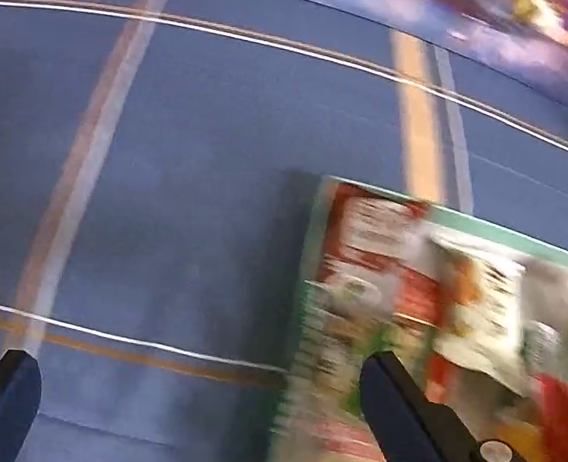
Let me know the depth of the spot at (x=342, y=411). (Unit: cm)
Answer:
About 17.5 cm.
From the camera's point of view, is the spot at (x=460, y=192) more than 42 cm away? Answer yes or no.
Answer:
No.
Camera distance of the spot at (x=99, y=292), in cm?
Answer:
About 21.7 cm.
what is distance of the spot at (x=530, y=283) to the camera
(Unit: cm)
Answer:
About 29.3 cm.
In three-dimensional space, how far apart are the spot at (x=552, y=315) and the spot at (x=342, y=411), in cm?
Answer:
About 20.1 cm.
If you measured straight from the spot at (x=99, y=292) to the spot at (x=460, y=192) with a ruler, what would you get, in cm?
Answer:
About 24.0 cm.
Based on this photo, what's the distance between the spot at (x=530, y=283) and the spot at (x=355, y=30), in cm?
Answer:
About 23.6 cm.
